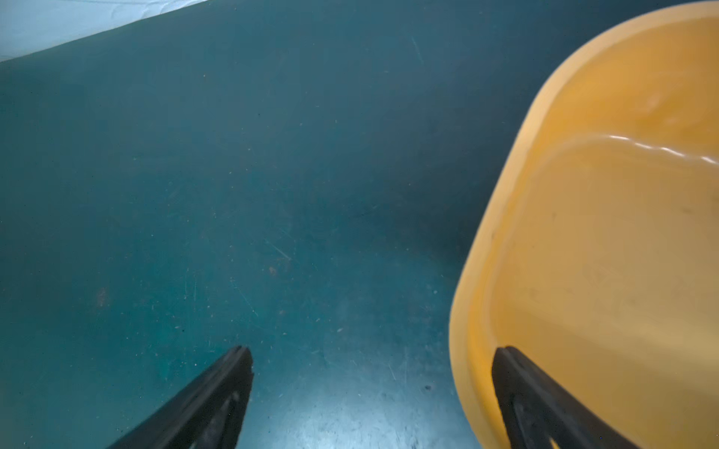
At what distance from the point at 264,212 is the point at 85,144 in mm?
295

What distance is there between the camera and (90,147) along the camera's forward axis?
0.308 meters

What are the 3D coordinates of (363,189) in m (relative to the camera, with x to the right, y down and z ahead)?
(-0.002, -0.021, 0.185)

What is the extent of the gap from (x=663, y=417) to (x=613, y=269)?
0.211 feet

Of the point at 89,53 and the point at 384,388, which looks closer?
the point at 384,388

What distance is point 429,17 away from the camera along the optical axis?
0.192 metres

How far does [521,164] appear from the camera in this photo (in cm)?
9.2

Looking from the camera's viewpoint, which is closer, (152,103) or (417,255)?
(417,255)

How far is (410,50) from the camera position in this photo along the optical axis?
0.632ft

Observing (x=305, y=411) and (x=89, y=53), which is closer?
(x=305, y=411)

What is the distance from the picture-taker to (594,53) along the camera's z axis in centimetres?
8.9

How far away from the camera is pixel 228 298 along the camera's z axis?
0.205 m

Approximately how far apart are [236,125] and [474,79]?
20.7 centimetres

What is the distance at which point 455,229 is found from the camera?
0.529 feet

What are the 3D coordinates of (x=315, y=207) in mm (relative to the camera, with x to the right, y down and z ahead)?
(-39, -9, 195)

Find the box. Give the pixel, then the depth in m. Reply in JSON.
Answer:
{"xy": [603, 234], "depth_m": 0.135}

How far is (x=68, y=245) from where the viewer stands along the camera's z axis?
0.286 meters

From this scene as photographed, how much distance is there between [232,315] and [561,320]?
0.730ft
